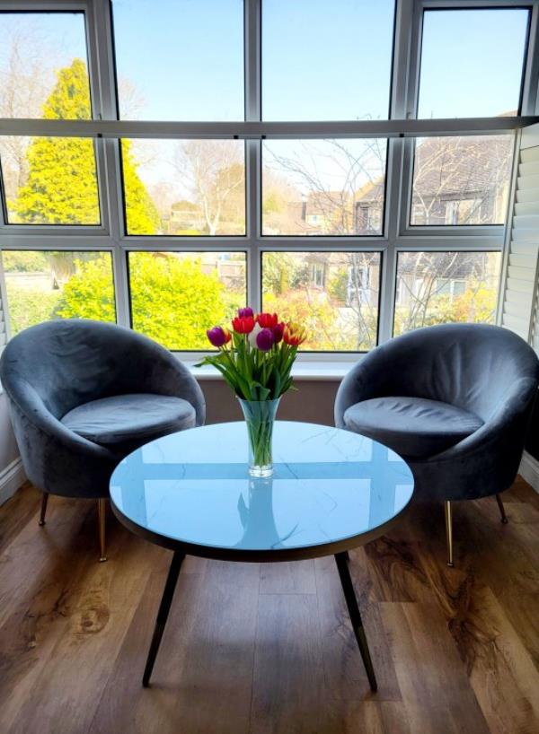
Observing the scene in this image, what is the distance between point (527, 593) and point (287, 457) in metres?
0.94

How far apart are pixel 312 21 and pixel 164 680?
2941 mm

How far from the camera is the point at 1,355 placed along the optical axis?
2.04m

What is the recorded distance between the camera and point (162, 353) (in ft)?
7.96

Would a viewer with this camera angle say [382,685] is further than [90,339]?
No

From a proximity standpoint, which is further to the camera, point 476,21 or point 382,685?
point 476,21

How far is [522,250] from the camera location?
2506 millimetres

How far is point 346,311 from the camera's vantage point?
9.59 ft

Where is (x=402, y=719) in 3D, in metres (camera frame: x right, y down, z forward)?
(0.33, 0.87, 1.26)

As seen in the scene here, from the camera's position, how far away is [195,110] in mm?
2699

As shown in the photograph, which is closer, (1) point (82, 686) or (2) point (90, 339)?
(1) point (82, 686)

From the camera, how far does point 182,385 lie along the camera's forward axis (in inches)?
93.5

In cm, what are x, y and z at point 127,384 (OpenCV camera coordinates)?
(-68, 8, 242)

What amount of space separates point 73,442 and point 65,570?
466 millimetres

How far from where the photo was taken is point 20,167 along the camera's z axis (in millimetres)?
2730

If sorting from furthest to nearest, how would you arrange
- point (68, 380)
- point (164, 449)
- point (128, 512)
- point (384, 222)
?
1. point (384, 222)
2. point (68, 380)
3. point (164, 449)
4. point (128, 512)

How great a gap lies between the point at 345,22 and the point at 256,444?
2.32m

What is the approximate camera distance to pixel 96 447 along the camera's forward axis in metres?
1.88

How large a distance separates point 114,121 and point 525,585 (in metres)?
2.72

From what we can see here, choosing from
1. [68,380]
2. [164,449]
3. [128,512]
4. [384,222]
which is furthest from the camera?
[384,222]

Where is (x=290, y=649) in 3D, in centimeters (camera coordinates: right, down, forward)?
(6, 82, 148)

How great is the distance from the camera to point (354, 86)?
2.67 m

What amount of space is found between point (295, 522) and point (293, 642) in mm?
508
